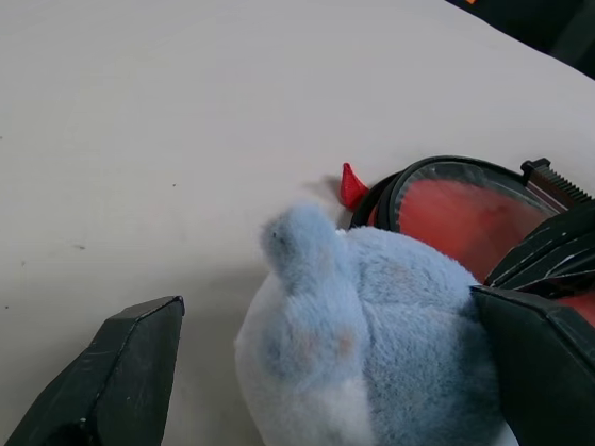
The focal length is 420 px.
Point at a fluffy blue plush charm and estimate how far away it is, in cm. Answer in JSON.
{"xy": [367, 380], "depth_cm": 8.7}
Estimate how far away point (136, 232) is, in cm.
15.8
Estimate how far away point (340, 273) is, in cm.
8.7
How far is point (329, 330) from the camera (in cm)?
8.2
